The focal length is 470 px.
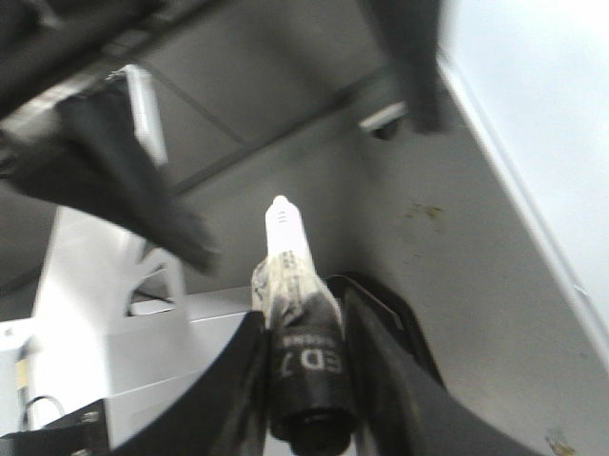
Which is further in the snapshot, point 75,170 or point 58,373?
point 58,373

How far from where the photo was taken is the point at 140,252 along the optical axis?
1.588ft

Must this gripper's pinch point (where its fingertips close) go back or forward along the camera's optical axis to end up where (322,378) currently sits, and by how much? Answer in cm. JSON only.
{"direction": "back", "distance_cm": 3.4}

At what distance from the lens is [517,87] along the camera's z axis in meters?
0.343

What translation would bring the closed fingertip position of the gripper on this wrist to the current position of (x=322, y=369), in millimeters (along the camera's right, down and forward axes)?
(1, -5, -32)

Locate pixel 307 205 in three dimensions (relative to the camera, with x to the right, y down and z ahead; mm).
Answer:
(18, -32, 1288)

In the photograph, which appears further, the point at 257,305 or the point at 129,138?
the point at 129,138

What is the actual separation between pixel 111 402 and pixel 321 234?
91.0 centimetres

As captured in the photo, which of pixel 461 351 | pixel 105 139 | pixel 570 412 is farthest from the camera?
pixel 461 351

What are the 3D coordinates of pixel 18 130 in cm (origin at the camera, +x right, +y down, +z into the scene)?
(-9.3, -2.8, 15.5)

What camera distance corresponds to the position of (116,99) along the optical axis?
0.549 ft

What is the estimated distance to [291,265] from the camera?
13.6 cm

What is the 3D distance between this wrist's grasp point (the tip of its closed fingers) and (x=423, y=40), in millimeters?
101

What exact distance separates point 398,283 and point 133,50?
3.339 ft

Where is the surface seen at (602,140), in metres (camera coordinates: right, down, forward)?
(0.180, -0.046, 0.282)

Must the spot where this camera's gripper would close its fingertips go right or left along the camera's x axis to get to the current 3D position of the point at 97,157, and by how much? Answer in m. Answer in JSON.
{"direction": "left", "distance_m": 0.072}

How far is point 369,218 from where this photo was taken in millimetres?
1196

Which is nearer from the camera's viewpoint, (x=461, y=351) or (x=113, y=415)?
(x=113, y=415)

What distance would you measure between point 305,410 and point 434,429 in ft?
0.069

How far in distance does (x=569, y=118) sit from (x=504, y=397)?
792 mm

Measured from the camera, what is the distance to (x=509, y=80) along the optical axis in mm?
350

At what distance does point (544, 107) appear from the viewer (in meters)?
0.322

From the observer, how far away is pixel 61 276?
1.752ft

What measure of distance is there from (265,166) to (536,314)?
2.624 ft

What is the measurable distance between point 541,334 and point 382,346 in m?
0.982

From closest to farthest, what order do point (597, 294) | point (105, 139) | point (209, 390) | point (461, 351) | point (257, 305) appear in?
point (209, 390)
point (257, 305)
point (105, 139)
point (597, 294)
point (461, 351)

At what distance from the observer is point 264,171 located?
4.530ft
